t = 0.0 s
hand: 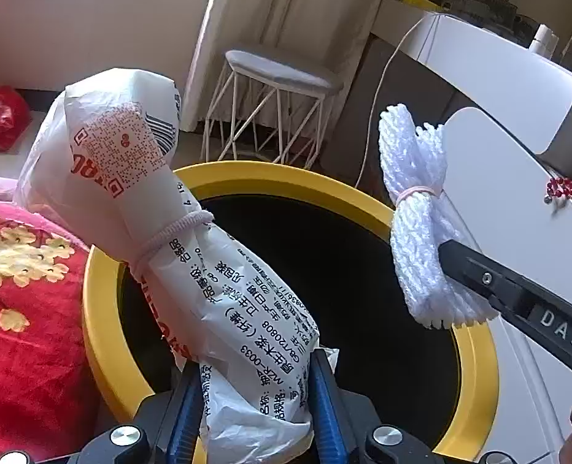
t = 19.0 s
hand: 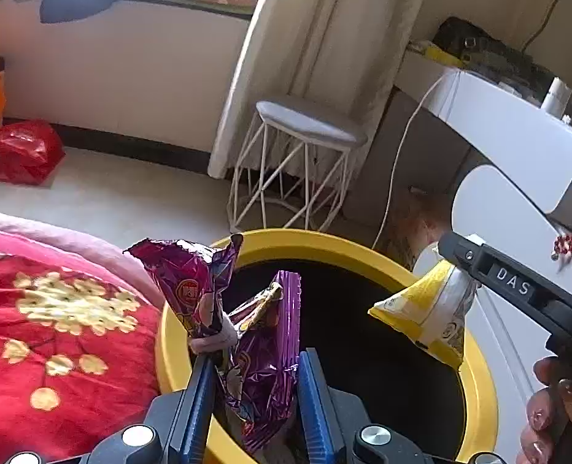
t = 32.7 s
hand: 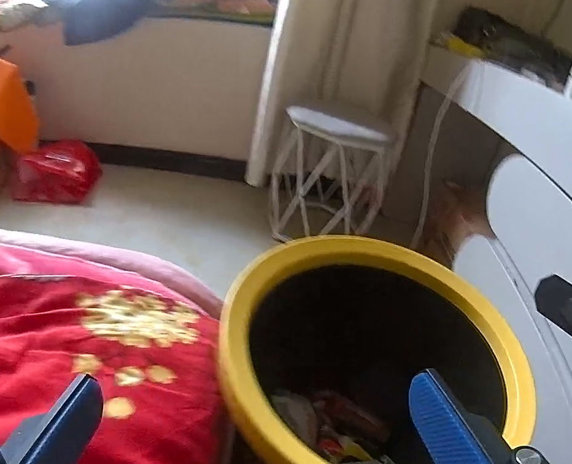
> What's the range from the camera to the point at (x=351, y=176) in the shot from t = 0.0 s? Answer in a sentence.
From the lens, the point at (x=351, y=176) in the shot from t = 0.0 s is about 1.474 metres away.
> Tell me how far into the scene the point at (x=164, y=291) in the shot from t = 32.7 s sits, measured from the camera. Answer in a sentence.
From where the picture was taken, the point at (x=164, y=291) in the shot from t = 32.7 s is about 0.313 metres away.
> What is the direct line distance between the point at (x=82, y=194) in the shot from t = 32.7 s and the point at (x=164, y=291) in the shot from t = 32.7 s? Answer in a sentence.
The 3D distance between the point at (x=82, y=194) in the shot from t = 32.7 s and the point at (x=164, y=291) in the shot from t = 32.7 s comes to 1.165 metres.
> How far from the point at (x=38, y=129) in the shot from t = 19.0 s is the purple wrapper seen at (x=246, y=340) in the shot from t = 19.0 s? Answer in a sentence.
The distance from the purple wrapper seen at (x=246, y=340) in the shot from t = 19.0 s to the point at (x=38, y=129) in the shot from t = 19.0 s is 1.510 metres.
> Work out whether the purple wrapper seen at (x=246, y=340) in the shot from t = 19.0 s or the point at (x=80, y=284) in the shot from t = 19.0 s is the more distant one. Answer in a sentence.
Between the purple wrapper seen at (x=246, y=340) in the shot from t = 19.0 s and the point at (x=80, y=284) in the shot from t = 19.0 s, the one lying at greater depth is the point at (x=80, y=284) in the shot from t = 19.0 s.
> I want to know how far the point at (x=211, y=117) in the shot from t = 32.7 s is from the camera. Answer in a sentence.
Relative to the camera, the point at (x=211, y=117) in the shot from t = 32.7 s sits at a depth of 1.400 metres.
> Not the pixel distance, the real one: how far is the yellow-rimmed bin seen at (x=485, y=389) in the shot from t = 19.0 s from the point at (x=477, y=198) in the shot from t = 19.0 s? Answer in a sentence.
In the real scene, the yellow-rimmed bin seen at (x=485, y=389) in the shot from t = 19.0 s and the point at (x=477, y=198) in the shot from t = 19.0 s are separated by 0.503 metres, point to point.
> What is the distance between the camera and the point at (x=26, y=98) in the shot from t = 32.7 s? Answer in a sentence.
The depth at the point at (x=26, y=98) in the shot from t = 32.7 s is 1.148 metres.
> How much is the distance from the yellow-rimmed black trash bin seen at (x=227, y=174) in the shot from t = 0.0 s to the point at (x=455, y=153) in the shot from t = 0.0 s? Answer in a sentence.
Measured in 3D, the distance from the yellow-rimmed black trash bin seen at (x=227, y=174) in the shot from t = 0.0 s to the point at (x=455, y=153) in the shot from t = 0.0 s is 0.519 metres.
